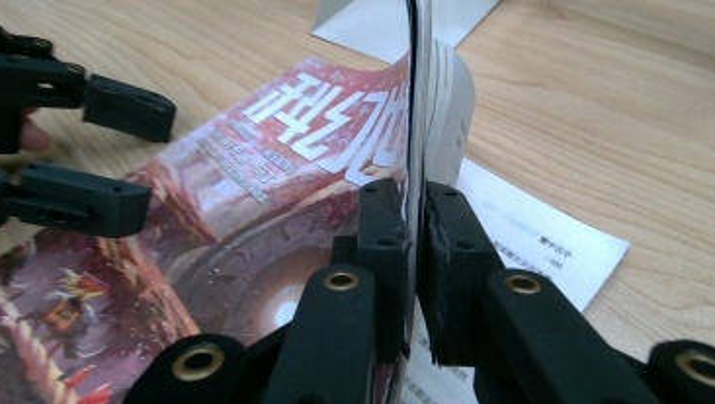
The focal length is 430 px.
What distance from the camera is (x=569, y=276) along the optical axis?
152mm

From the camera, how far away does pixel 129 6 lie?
12.33 inches

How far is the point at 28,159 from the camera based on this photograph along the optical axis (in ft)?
0.754

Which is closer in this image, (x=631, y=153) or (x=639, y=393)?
(x=639, y=393)

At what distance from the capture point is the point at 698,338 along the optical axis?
133 millimetres

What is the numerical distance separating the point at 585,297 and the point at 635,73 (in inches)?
5.09

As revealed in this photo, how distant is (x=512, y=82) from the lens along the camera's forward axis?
21.4 cm

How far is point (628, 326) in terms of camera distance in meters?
0.139

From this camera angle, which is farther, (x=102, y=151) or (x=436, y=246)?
(x=102, y=151)

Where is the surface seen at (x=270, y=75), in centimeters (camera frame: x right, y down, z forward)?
(-4.9, -7.2, 24.3)

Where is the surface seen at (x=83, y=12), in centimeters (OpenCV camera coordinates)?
(-20.2, -14.0, 31.8)

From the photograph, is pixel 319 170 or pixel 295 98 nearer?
pixel 319 170

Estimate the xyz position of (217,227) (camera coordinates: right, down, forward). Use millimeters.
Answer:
(-60, 11, 187)

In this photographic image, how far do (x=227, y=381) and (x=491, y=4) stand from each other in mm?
264

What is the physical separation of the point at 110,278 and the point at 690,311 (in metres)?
0.218

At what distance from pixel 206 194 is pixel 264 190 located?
28mm

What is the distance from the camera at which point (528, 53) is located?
0.225 meters

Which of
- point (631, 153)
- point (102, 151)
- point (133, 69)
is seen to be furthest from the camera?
point (133, 69)

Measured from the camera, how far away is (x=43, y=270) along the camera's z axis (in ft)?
0.604

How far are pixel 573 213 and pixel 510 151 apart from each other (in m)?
0.039

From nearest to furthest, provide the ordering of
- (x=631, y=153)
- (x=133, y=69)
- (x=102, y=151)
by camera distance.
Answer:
(x=631, y=153), (x=102, y=151), (x=133, y=69)

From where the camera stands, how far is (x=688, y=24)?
22.3 centimetres

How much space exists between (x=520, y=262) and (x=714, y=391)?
10.8 centimetres
